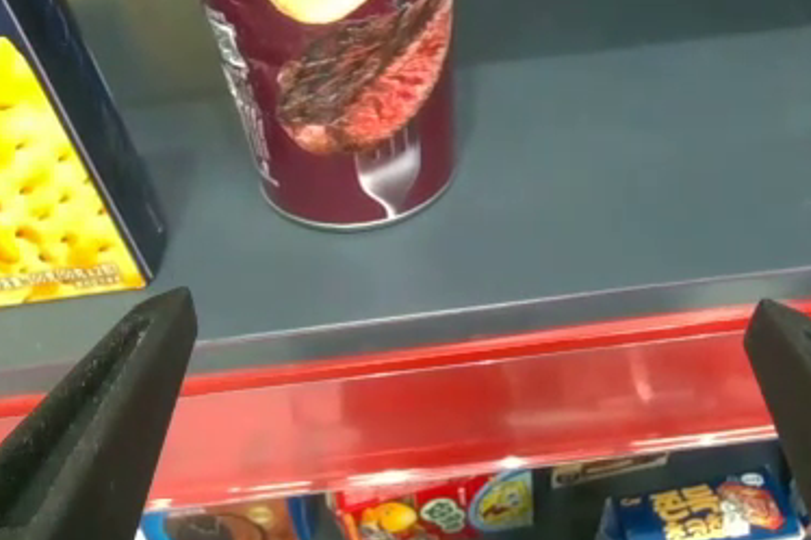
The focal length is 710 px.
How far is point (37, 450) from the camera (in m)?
0.087
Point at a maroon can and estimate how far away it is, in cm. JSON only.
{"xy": [330, 27], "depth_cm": 17.0}
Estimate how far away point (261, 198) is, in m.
0.227
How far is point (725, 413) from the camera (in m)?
0.197
